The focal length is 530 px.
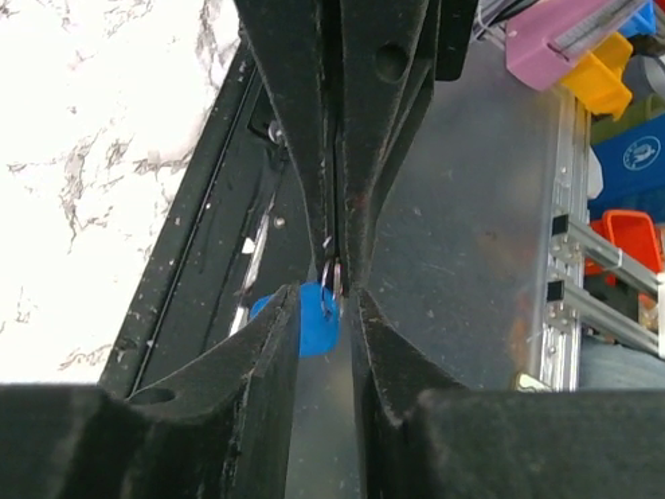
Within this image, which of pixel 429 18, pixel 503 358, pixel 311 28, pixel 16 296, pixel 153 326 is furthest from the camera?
pixel 503 358

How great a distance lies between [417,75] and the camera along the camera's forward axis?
0.156 meters

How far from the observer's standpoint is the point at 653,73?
2.440 m

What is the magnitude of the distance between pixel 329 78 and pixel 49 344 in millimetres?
376

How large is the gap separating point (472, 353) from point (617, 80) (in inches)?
21.90

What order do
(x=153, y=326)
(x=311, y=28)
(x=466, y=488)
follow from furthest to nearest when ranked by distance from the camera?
(x=153, y=326)
(x=311, y=28)
(x=466, y=488)

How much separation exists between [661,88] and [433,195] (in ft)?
7.744

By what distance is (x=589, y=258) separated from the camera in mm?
835

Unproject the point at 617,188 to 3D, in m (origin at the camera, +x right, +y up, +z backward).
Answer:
(1.200, 0.254, -2.161)

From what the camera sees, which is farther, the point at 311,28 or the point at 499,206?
the point at 499,206

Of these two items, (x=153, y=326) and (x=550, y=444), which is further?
(x=153, y=326)

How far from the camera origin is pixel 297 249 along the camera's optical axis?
552 mm

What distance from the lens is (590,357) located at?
821 mm

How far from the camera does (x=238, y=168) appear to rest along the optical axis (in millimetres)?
535

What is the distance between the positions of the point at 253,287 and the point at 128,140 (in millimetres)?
178

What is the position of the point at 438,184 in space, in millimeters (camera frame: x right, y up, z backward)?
(140, 85, -688)

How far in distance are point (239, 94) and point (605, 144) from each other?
7.471ft

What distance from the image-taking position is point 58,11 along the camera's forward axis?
46.7 centimetres

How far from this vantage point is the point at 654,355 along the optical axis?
855mm

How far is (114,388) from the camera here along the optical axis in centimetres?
43.7

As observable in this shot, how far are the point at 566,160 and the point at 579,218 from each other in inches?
3.95

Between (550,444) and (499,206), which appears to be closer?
(550,444)

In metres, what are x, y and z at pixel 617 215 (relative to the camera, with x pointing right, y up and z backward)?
(1.003, 0.118, -1.809)
